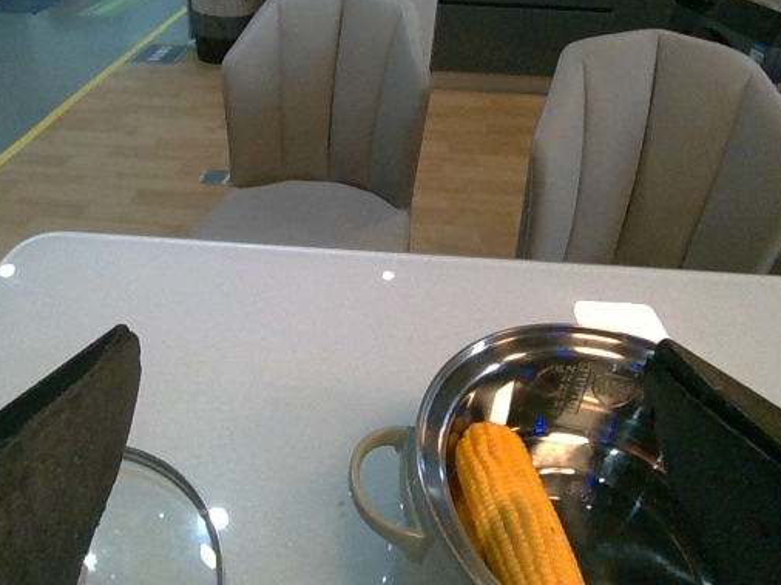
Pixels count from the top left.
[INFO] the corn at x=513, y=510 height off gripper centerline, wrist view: down: 24.2 cm
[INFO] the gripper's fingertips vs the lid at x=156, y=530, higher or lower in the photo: higher
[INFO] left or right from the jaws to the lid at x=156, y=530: left
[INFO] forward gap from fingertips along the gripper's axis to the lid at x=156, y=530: 19.7 cm
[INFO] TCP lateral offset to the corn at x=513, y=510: right: 9.2 cm
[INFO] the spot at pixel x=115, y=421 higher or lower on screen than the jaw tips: lower
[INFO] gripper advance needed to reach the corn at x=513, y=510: 14.1 cm
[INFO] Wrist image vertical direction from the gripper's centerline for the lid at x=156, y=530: down
